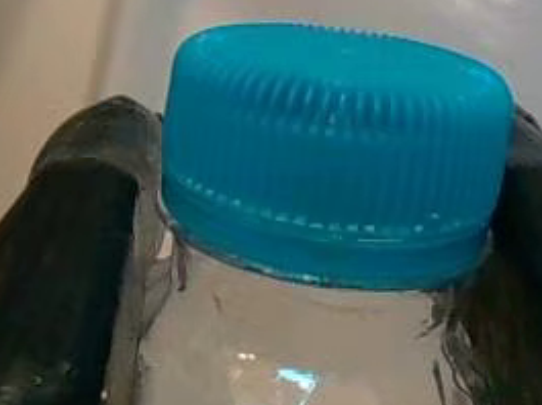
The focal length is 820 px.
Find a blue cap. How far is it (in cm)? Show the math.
Pixel: (334, 142)
Opposite edges: (163, 134), (501, 180)
Size in pixels = √((501 − 163)² + (180 − 134)²) = 341 px
Physical size ≈ 2.9 cm
Depth = focal length × physical size ÷ size in pixels = 820 × 2.9 ÷ 341 = 7.0 cm
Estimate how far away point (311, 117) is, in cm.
6.4
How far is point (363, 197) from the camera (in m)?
0.064
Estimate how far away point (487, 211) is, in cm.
6.9
